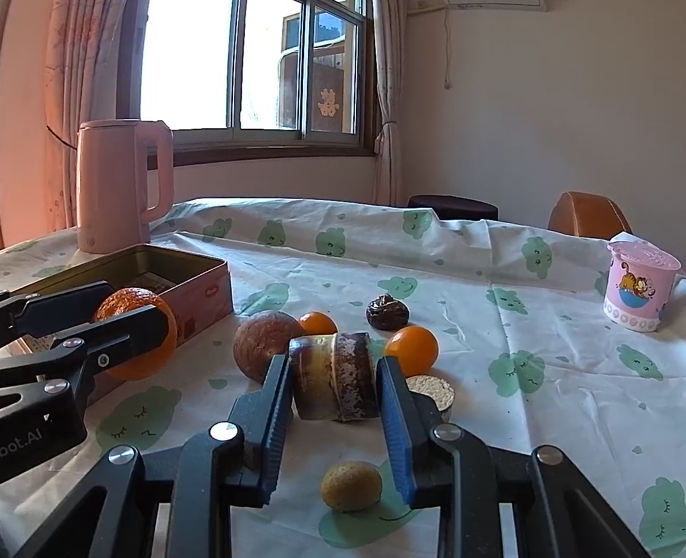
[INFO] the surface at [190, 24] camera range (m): 1.128
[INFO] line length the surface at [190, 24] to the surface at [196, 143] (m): 0.589
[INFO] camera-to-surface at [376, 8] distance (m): 1.876
